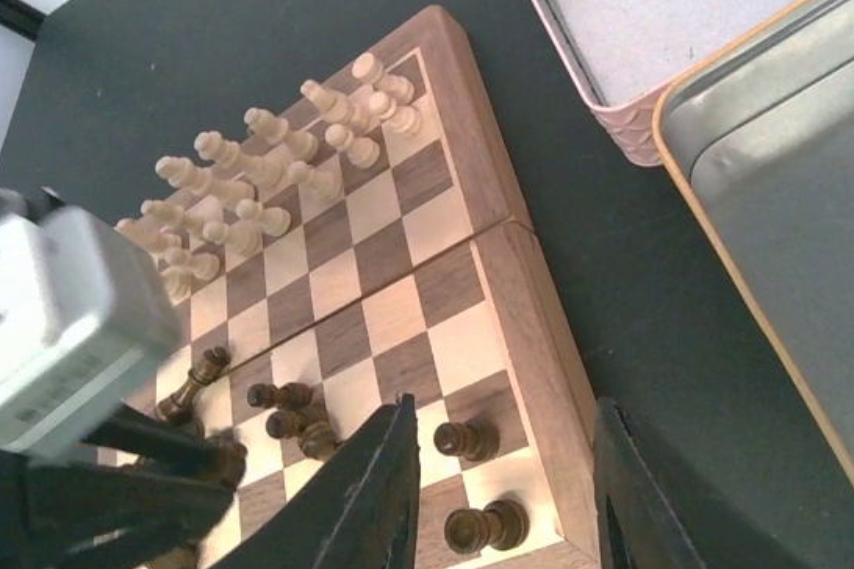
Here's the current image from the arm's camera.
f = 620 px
what's the forward distance to the small chequered wooden chessboard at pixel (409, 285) from the fingertips along the approach axis
(in cm) No need to be exact. Number only. 16
How far should the hand move laterally to line up with the small chequered wooden chessboard? (in cm) No need to be exact. Number only. Use signs: + is right. -4
What distance is the dark pawn at pixel (499, 527) from the robot's fingertips? (in cm) No need to be exact. Number only. 13
